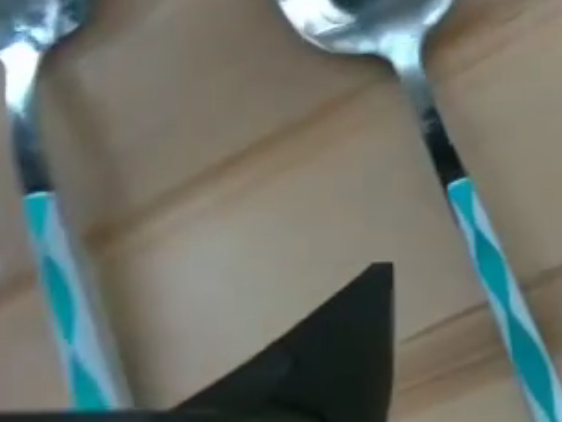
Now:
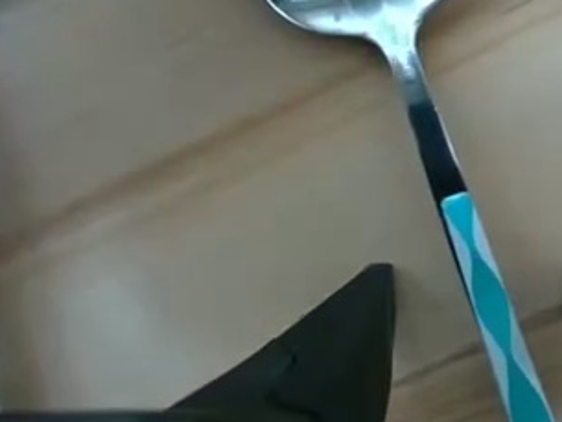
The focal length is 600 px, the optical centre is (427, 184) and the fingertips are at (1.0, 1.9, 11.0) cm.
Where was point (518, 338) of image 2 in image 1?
[518, 298]
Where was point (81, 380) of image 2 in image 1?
[178, 333]
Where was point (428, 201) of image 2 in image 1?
[436, 187]
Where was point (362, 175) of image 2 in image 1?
[382, 167]
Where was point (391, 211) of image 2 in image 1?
[405, 196]
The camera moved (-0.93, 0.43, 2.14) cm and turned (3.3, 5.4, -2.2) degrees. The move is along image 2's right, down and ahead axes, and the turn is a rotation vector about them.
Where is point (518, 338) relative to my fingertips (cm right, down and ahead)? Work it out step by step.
Match in image 1: (518, 298)
Lens distortion: small
Corrected for the turn = (518, 298) rotated by (-3.3, -5.4, 2.2) degrees = (456, 335)
Shift in x = 456 - 518 = -62 px
Pixels from centre = 456 - 427 = 29 px
Depth = (focal length * move right - pixels from centre * move ahead) / shift = (600 * (-0.93) - 29 * 2.14) / (-62) = (-558 - 62.06) / (-62) = -620.06 / (-62) = 10.0 cm
Right of the camera = (x - centre x) * depth / focal length = (518 - 427) * 10.0 / 600 = 1.5 cm
Down from the camera = (y - centre y) * depth / focal length = (338 - 184) * 10.0 / 600 = 2.6 cm
From the fingertips = (right, down, depth) - fingertips = (1.5, 2.6, 10.0) - (1.0, 1.9, 11.0) = (0.5, 0.7, -1.0) cm
Would closing now pinch that exact spot? yes
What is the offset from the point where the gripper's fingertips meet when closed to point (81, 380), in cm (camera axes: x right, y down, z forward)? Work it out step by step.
Match in image 1: (178, 333)
Lens distortion: small, but the point shifts too little to triangulate reliably
Depth by eye ~ 10.4 cm
Right of the camera = (x - centre x) * depth / focal length = (81 - 427) * 10.4 / 600 = -6.0 cm
Down from the camera = (y - centre y) * depth / focal length = (380 - 184) * 10.4 / 600 = 3.4 cm
From the fingertips = (right, down, depth) - fingertips = (-6.0, 3.4, 10.4) - (1.0, 1.9, 11.0) = (-7.0, 1.5, -0.6) cm
Would closing now pinch that exact spot? no
